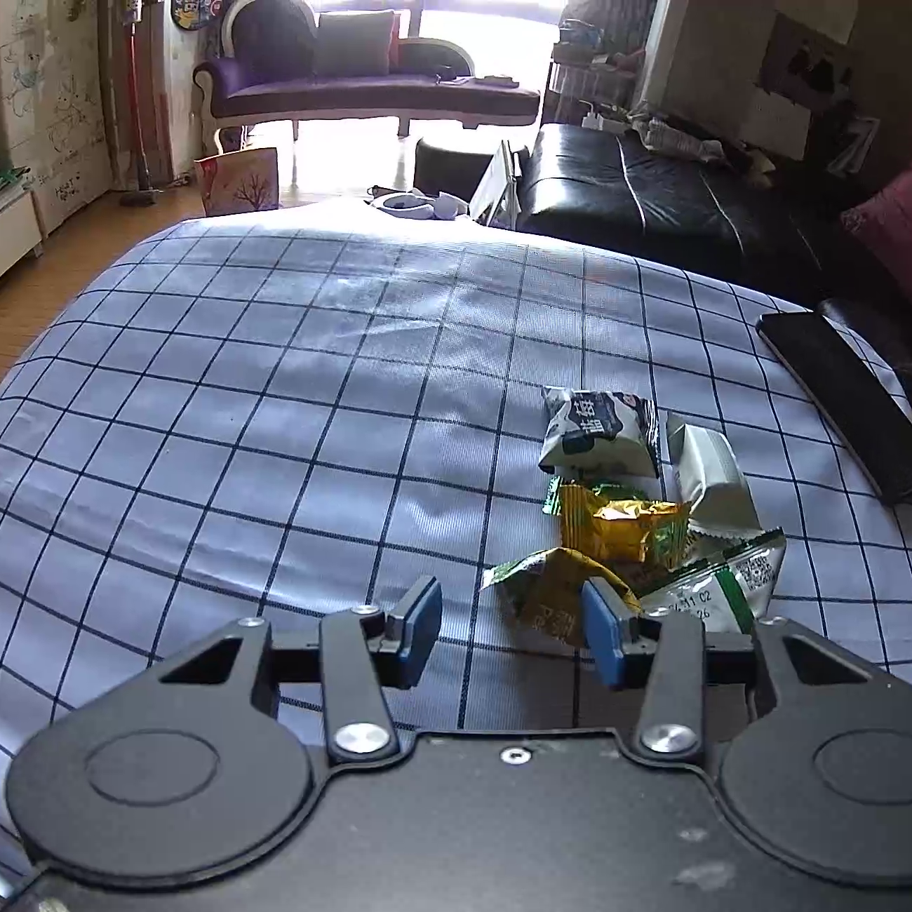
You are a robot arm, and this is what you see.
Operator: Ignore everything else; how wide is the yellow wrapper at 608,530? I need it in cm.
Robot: 2.4
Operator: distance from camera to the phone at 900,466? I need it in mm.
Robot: 265
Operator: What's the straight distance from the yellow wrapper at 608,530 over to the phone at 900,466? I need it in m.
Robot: 0.220
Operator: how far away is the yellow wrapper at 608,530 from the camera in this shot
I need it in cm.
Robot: 18.8
